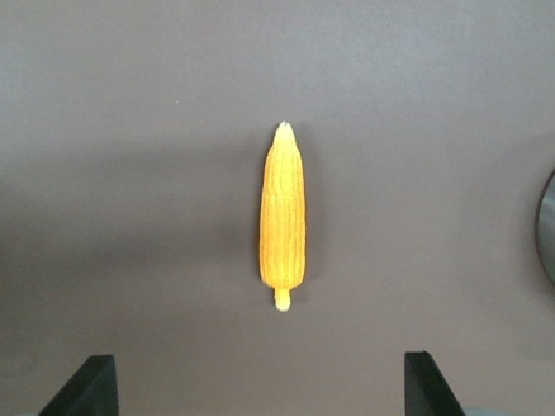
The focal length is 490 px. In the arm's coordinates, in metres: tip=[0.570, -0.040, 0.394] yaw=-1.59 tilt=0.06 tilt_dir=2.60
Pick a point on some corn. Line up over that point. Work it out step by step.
Corn: pixel (284, 190)
Going straight down, the gripper lands at: (291, 181)
Offset right in the image ≈ -0.007 m
Offset up in the image ≈ -0.009 m
Image right, in the arm's axes = (cos(yaw), sin(yaw)) = (cos(-1.59), sin(-1.59)) = (-0.019, -1.000)
Image up, in the arm's axes = (-sin(yaw), cos(yaw)) = (1.000, -0.019)
Move = offset right × image right + offset up × image up = -0.007 × (-0.019, -1.000) + (-0.009) × (1.000, -0.019) = (-0.009, 0.007) m
New position = tip + move = (0.570, -0.040) + (-0.009, 0.007) = (0.561, -0.033) m
Distance to move = √((-0.009)² + 0.007²) = 0.011 m
Already lined up (within 0.02 m)? 0.011 < 0.02, so yes
